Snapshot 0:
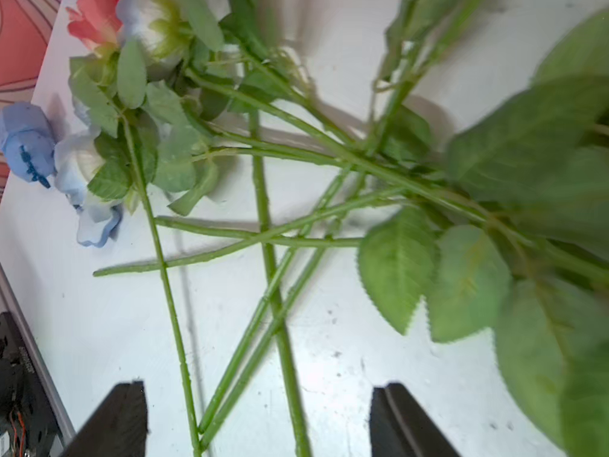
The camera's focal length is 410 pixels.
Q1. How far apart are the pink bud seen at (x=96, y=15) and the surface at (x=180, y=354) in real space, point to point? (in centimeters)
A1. 26.2

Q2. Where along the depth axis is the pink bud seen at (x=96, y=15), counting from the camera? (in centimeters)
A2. 30.6

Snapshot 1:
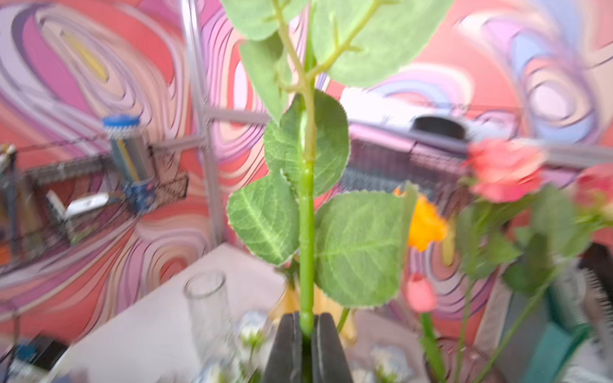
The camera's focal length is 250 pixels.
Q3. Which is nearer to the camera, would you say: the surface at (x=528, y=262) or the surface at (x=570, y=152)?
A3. surface at (x=528, y=262)

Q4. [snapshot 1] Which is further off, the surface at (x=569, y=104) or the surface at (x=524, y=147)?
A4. surface at (x=569, y=104)

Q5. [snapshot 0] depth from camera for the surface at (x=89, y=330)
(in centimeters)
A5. 39.0

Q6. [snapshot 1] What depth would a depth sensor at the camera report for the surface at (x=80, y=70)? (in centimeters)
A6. 54.2

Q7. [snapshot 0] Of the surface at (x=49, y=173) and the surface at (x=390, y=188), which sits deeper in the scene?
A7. surface at (x=49, y=173)

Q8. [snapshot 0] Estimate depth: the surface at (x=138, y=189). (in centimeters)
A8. 33.8

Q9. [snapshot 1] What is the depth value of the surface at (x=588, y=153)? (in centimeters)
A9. 37.4

